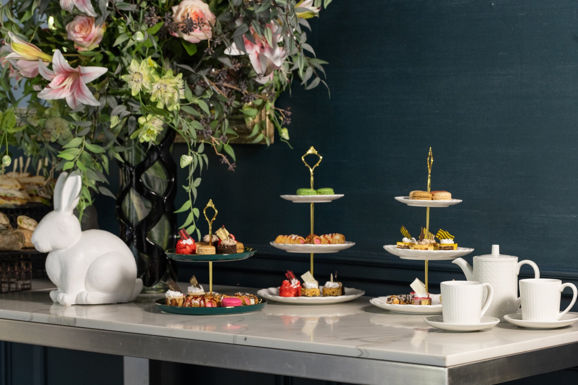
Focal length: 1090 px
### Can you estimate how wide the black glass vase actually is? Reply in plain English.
The physical width of the black glass vase comes out to 0.15 m.

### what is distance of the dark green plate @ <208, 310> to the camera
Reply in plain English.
The camera is separated from the dark green plate @ <208, 310> by 2.44 m.

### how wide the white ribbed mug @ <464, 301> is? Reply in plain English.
The true width of the white ribbed mug @ <464, 301> is 0.09 m.

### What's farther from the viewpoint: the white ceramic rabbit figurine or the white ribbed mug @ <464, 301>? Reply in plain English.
From the camera's viewpoint, the farther of the white ceramic rabbit figurine and the white ribbed mug @ <464, 301> is the white ceramic rabbit figurine.

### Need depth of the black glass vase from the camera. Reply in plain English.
The distance between the camera and the black glass vase comes out to 2.75 m.

